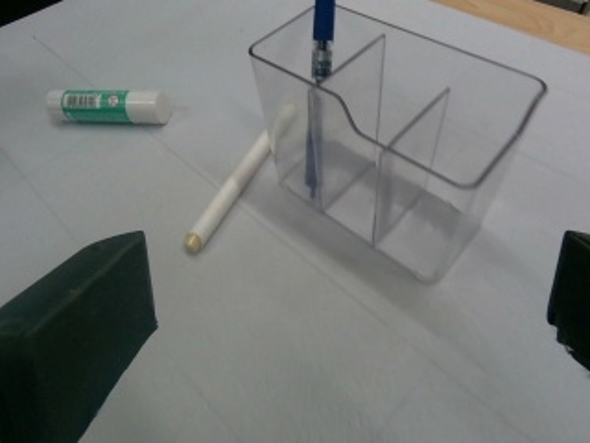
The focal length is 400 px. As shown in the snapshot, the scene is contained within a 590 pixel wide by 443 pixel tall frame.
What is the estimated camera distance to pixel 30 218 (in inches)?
11.29

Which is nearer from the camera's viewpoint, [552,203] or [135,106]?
[552,203]

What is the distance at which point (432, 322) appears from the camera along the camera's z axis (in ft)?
0.700

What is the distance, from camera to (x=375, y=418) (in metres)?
0.190

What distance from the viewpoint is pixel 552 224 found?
240 mm

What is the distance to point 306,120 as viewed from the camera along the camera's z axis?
0.661ft

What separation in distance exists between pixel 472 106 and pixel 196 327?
18.8 centimetres

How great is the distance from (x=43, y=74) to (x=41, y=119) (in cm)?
6.9

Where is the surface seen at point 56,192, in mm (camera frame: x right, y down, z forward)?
(-173, -21, 298)

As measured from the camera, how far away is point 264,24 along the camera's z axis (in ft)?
1.334

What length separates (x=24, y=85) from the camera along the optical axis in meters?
0.383

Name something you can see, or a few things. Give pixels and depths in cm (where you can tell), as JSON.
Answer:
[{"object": "blue pen", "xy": [321, 28], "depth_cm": 21.4}, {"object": "white pen", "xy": [236, 185], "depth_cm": 27.3}, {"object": "green-and-white glue stick", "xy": [107, 106], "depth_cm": 31.9}, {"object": "clear divided organizer", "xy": [465, 139]}]

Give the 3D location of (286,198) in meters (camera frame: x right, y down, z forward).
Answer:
(-0.005, -0.016, 0.273)

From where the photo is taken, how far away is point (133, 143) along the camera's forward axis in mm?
322

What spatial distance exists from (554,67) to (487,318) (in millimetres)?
240

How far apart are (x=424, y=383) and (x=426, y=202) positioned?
91mm

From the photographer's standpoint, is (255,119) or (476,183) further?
(255,119)

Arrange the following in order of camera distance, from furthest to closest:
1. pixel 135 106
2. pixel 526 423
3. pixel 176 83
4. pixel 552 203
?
pixel 176 83 → pixel 135 106 → pixel 552 203 → pixel 526 423
